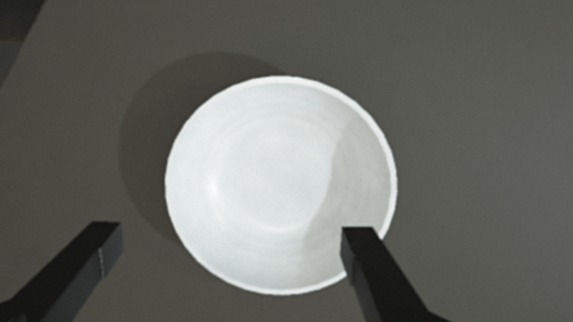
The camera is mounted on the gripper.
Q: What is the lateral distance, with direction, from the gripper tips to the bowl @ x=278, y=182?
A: Right 1.9 cm
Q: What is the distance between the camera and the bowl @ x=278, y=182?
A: 26.7 cm
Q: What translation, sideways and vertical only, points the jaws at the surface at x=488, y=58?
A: Right 13.8 cm and up 4.4 cm
